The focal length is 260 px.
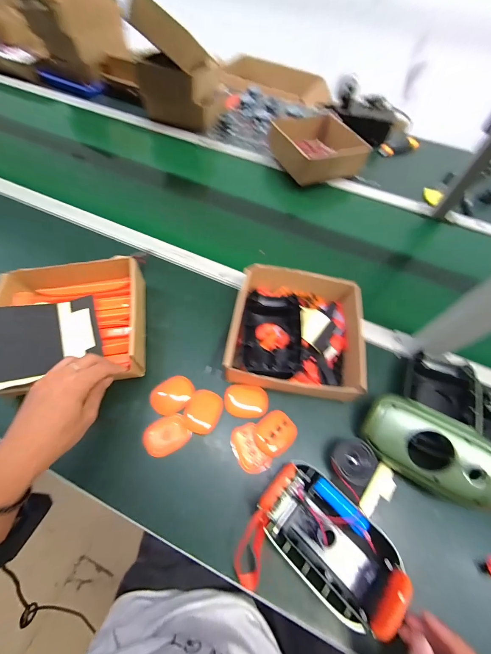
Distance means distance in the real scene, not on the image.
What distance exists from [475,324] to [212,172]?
0.85 meters

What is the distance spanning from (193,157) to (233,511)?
38.34 inches

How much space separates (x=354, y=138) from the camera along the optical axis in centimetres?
70.6

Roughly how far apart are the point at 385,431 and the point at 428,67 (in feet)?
7.85

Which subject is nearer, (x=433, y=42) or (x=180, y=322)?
(x=180, y=322)

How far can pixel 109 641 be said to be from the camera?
1.164 ft

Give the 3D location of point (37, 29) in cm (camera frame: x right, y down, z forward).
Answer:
(-63.4, -91.0, 79.6)

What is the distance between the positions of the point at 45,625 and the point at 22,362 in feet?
3.28

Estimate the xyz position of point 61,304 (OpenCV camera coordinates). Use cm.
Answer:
(-30.5, -3.7, 43.3)

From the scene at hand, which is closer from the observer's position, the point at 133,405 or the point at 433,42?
the point at 133,405

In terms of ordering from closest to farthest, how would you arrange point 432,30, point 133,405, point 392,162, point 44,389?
point 44,389 → point 133,405 → point 392,162 → point 432,30

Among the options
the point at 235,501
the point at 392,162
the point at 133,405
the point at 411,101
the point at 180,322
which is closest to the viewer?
the point at 235,501

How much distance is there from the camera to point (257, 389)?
1.371 feet

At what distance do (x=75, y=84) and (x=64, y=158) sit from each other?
1.028 feet

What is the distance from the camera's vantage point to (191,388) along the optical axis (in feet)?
1.35

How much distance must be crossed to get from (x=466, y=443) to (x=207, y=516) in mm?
345

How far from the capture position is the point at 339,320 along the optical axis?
0.47 meters

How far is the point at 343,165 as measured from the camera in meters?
0.69

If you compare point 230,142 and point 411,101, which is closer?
point 230,142

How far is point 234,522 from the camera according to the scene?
0.34 metres

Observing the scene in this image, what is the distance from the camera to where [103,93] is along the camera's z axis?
2.963 feet

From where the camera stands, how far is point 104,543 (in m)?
0.95

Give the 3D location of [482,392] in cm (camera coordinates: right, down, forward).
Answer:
(36.1, 10.0, 39.7)
